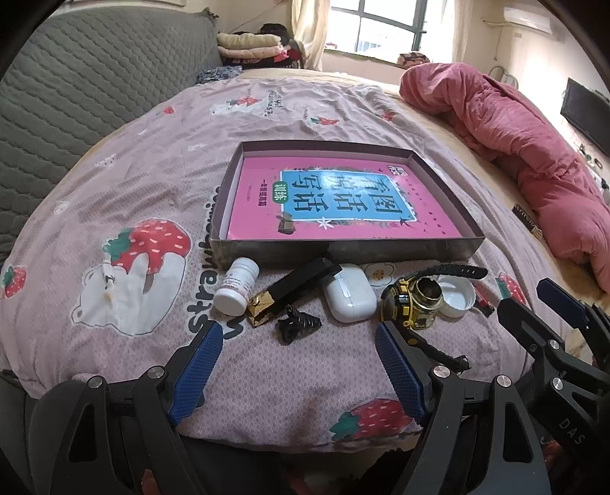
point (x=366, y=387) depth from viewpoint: 16.0cm
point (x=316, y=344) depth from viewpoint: 18.1cm
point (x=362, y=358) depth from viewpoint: 17.4cm
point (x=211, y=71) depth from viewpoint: 99.4cm
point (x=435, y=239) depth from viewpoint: 20.8cm
